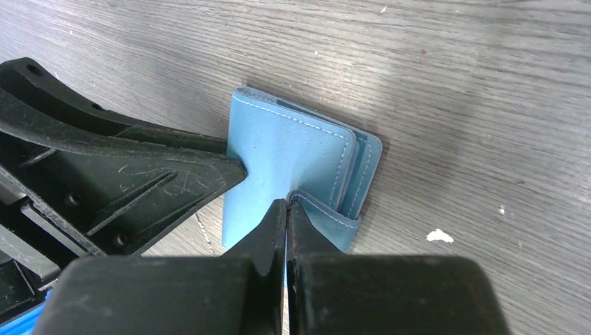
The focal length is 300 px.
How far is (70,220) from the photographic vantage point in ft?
0.444

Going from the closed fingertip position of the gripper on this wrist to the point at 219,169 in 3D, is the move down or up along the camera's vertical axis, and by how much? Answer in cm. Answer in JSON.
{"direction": "up", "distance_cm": 1.9}

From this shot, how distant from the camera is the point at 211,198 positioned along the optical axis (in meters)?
0.163

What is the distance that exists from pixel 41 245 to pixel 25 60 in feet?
0.303

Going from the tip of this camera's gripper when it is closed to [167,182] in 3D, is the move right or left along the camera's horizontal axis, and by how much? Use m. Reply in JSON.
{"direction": "left", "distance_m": 0.060}

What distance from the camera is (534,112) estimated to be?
0.319ft

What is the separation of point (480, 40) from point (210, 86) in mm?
137

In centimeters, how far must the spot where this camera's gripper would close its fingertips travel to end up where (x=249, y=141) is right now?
4.0

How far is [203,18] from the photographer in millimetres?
165

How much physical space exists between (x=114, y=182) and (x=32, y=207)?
3.3 centimetres

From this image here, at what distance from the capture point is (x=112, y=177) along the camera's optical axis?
0.472 ft

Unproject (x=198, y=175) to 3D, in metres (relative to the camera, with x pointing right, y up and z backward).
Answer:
(-0.048, -0.002, -0.156)

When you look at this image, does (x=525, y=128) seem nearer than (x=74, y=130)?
Yes

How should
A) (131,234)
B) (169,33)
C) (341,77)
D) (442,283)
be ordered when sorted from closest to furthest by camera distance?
(442,283) < (341,77) < (131,234) < (169,33)

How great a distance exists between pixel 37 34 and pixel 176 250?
0.825ft

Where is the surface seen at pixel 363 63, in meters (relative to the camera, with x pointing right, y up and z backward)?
(0.029, 0.044, -0.124)

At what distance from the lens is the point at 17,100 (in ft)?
0.409

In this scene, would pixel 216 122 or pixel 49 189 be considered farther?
pixel 216 122

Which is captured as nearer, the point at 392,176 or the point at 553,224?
the point at 553,224

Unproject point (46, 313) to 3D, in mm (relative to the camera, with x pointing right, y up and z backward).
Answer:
(-25, -15, -31)

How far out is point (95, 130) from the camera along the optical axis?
155mm

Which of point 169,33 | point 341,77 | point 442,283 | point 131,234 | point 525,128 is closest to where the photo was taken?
point 442,283

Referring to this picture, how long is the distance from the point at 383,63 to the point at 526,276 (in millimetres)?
99

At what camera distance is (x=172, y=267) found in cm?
3.4

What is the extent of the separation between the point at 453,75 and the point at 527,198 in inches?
2.02

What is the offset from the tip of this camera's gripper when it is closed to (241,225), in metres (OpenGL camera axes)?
(-0.028, -0.015, -0.034)

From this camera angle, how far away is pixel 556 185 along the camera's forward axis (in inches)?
3.96
